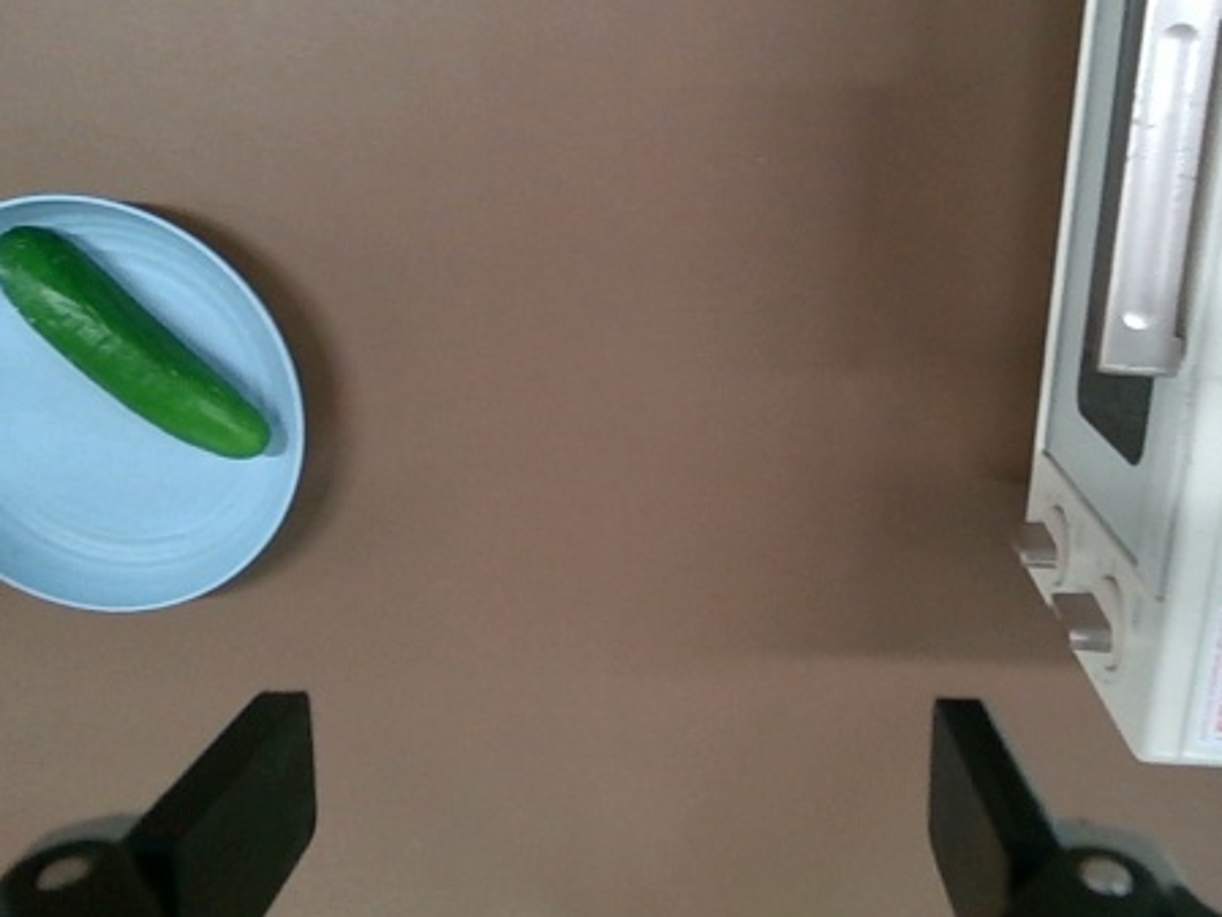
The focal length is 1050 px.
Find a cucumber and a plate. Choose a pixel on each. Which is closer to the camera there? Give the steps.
Cucumber: pixel (58, 289), depth ≈ 50.9 cm
Plate: pixel (72, 499), depth ≈ 56.8 cm
Depths: 50.9 < 56.8
Answer: cucumber
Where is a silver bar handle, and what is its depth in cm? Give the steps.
Pixel: (1190, 4)
Opposite edges: (1124, 165), (1199, 176)
Apparent span = √((1199 - 1124)² + (176 - 165)²) = 76 px
Physical span ≈ 2.4 cm
Distance = focal length × physical span / apparent span = 1050 × 2.4 / 76 = 33.2 cm
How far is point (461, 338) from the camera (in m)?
0.551
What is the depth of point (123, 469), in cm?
56.5
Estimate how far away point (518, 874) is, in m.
0.626
